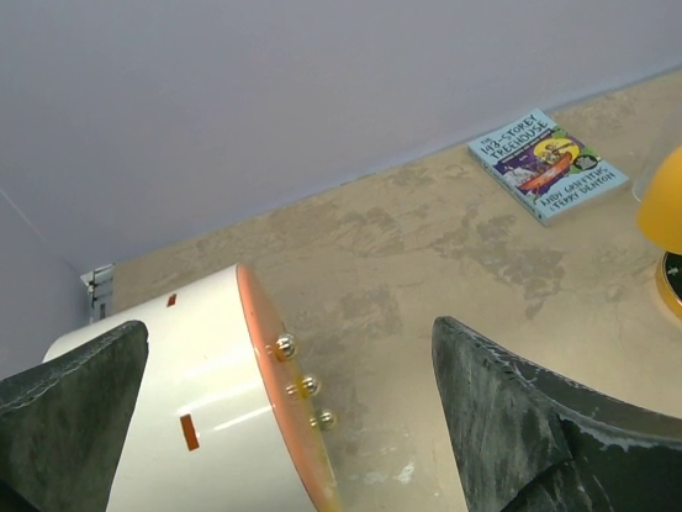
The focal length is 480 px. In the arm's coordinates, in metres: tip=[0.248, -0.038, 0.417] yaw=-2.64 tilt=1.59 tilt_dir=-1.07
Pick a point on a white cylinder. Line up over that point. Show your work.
White cylinder: at (225, 460)
Spot straight below the gripper: below the picture
Gap right in the picture ≈ -0.084 m
Gap up in the picture ≈ 0.026 m
Picture right, in the arm's axes = (cos(yaw), sin(yaw)) = (cos(-2.64), sin(-2.64)) = (-0.877, -0.481)
Picture up, in the arm's axes = (-sin(yaw), cos(yaw)) = (0.481, -0.877)
Move = gap right × picture right + gap up × picture up = -0.084 × (-0.877, -0.481) + 0.026 × (0.481, -0.877) = (0.086, 0.018) m
New position = tip + move = (0.248, -0.038) + (0.086, 0.018) = (0.334, -0.020) m
Distance to move = √(0.086² + 0.018²) = 0.088 m
Lined up to begin with (within 0.02 m)? 0.088 ≥ 0.02, so no
